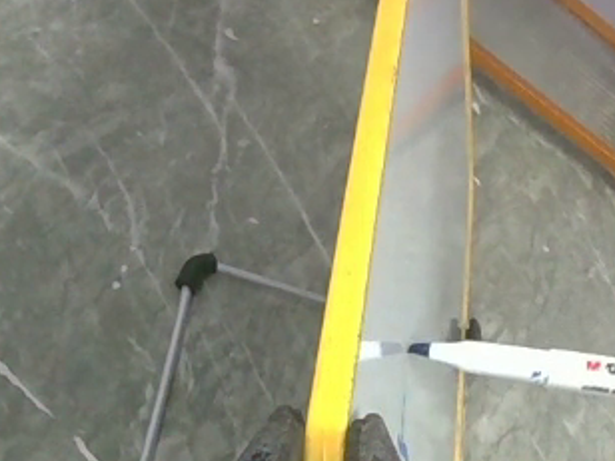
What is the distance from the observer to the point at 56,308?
39.1 cm

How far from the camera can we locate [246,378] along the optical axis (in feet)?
1.369

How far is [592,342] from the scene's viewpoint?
1.823ft

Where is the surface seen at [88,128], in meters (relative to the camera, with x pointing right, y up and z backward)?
(-0.111, 0.051, -0.457)

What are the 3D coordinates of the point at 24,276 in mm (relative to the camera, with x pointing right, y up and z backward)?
(-125, -21, -393)

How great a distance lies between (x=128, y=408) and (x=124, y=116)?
0.167 meters

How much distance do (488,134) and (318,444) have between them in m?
0.533

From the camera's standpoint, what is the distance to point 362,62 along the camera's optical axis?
60.3 cm

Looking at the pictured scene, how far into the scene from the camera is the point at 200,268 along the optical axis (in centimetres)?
43.7

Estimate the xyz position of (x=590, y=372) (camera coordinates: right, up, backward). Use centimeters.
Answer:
(6.8, -3.4, -19.9)

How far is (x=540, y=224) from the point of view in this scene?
60.0cm

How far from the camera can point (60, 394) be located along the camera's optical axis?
0.369 meters

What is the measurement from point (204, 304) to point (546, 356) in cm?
25.2

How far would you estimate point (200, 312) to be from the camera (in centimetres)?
42.6

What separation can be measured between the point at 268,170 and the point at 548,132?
27.2 centimetres

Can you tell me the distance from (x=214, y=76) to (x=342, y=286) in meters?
0.397

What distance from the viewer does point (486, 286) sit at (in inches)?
21.06
